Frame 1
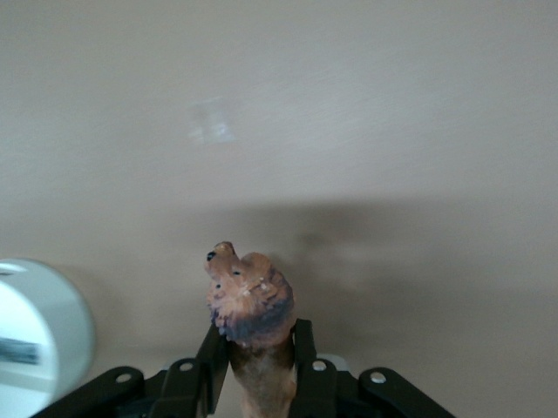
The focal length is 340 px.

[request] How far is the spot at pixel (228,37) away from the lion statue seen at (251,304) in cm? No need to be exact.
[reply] 17 centimeters
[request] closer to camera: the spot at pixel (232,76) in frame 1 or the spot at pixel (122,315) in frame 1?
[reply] The spot at pixel (232,76) in frame 1
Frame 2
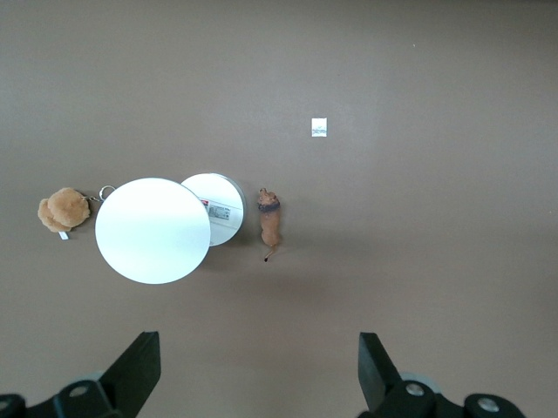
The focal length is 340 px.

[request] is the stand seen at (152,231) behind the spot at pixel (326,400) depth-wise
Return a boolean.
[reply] False
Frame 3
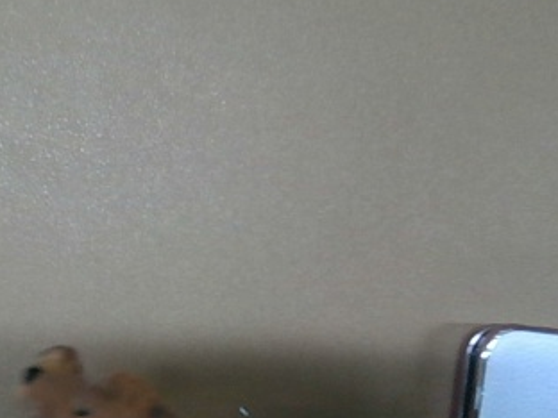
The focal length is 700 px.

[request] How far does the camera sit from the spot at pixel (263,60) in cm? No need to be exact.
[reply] 19 centimeters
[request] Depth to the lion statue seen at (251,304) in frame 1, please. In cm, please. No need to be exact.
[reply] 13 centimeters
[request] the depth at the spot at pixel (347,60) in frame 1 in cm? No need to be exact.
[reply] 21 centimeters
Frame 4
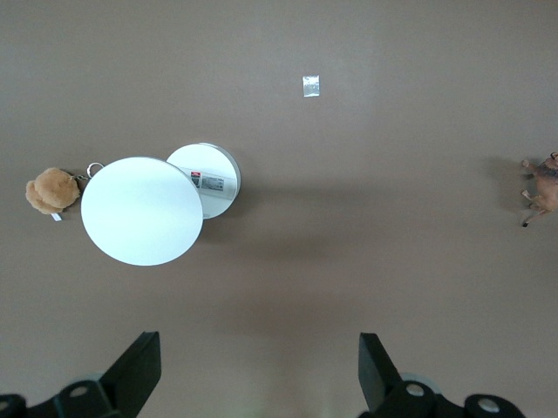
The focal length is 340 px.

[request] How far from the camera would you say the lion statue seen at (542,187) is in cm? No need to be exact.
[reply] 50 centimeters
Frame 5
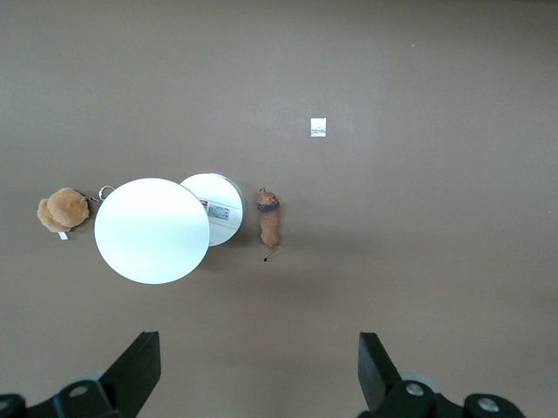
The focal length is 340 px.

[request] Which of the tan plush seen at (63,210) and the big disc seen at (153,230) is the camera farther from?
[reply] The tan plush
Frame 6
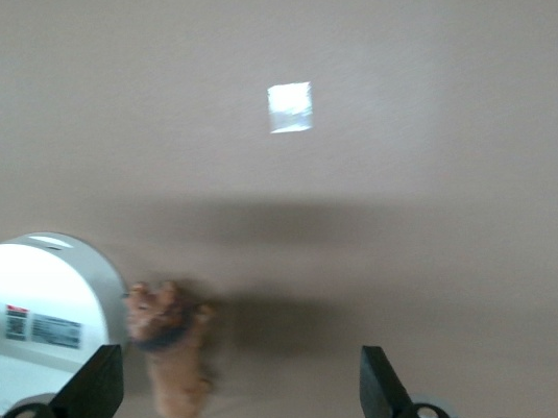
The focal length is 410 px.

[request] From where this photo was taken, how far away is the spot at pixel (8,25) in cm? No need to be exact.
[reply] 26 centimeters
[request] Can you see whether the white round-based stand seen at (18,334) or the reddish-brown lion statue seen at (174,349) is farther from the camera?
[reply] The white round-based stand
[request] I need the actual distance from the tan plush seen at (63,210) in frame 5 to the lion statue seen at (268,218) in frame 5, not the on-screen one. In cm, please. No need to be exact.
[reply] 34 centimeters
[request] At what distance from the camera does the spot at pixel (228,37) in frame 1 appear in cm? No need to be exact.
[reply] 21 centimeters
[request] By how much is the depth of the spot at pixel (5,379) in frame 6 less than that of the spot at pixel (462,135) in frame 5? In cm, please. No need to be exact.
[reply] 28 centimeters
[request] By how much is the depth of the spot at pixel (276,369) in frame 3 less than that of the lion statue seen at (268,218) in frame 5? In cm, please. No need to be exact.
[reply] 33 centimeters
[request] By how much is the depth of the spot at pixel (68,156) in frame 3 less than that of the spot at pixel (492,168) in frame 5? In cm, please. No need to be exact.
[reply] 37 centimeters
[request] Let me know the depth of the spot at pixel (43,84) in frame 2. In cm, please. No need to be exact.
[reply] 55 centimeters
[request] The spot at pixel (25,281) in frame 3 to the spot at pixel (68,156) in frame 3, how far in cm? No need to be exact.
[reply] 4 centimeters
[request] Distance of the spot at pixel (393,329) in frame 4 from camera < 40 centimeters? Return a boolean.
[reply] False
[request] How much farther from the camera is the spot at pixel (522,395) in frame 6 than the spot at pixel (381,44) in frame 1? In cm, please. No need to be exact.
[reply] 7 centimeters
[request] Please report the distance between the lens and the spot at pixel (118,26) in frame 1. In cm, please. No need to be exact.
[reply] 22 centimeters
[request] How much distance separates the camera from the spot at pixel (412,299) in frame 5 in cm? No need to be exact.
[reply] 58 centimeters
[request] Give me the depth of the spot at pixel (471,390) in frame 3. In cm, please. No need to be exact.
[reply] 18 centimeters
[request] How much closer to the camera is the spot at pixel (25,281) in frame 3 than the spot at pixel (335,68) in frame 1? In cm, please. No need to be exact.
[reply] 3 centimeters
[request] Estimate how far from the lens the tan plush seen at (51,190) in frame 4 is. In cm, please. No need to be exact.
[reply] 53 centimeters
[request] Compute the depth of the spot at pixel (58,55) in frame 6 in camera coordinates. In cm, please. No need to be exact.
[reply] 26 centimeters
